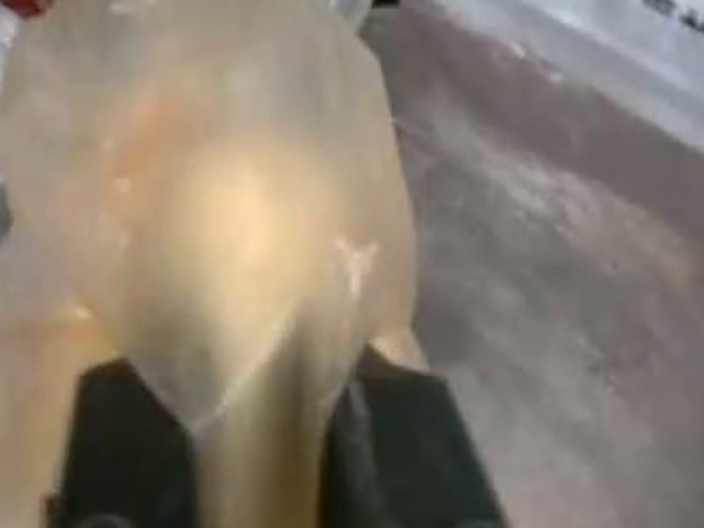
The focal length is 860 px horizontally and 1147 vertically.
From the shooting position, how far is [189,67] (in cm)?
12.7

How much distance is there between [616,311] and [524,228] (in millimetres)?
32

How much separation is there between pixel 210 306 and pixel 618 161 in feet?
0.58

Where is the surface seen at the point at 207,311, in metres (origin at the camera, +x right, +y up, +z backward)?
(-0.019, -0.005, -0.109)

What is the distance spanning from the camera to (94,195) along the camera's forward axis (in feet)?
0.40

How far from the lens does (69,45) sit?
5.23 inches

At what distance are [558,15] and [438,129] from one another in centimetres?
4.3

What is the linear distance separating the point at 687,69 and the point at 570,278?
5.1 cm

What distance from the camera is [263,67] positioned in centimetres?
12.9

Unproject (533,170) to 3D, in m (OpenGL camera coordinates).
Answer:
(0.052, 0.020, -0.272)

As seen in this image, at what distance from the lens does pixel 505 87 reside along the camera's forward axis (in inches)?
10.73

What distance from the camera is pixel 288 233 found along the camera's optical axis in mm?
115

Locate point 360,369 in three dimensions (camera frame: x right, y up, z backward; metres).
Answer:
(0.001, -0.011, -0.117)

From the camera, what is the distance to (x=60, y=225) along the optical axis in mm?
121

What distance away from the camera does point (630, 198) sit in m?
0.26

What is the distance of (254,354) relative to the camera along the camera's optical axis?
4.25 inches
